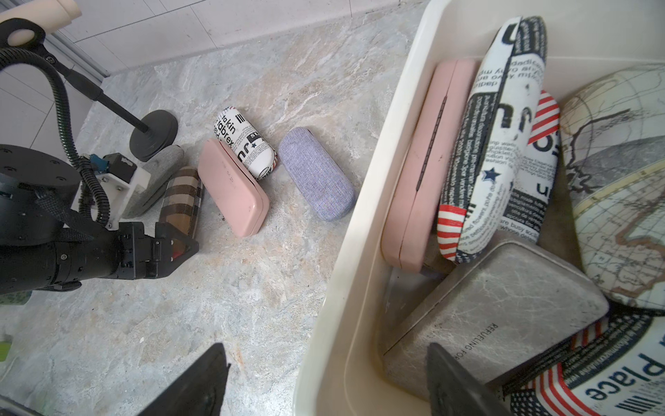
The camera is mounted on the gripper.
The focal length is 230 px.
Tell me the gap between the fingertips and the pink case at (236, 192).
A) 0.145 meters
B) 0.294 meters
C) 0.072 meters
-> B) 0.294 meters
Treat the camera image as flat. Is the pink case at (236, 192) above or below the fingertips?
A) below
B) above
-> B) above
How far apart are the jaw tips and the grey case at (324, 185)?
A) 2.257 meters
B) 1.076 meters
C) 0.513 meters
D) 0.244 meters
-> D) 0.244 meters
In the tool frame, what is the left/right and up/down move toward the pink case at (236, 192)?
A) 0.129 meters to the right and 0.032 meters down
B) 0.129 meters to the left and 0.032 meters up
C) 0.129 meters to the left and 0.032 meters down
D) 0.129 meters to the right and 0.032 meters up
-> C) 0.129 meters to the left and 0.032 meters down
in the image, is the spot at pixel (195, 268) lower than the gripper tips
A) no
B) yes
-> A) no
